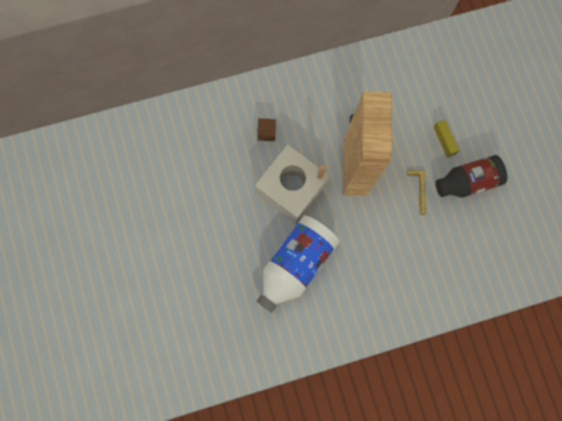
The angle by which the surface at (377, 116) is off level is 0°.
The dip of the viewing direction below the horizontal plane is 78°.
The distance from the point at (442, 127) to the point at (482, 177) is 10.6 centimetres.
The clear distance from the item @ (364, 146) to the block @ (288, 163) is 2.7 centimetres.
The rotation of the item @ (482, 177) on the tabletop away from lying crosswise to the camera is 18°.
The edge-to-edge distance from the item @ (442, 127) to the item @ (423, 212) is 4.5 centimetres.
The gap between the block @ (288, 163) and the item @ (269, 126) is 2.8 centimetres.
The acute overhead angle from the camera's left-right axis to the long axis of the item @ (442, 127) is 69°.
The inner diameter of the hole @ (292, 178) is 4.1 centimetres.
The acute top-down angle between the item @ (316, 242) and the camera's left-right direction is 54°.
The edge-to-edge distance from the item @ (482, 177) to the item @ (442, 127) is 2.3 centimetres.
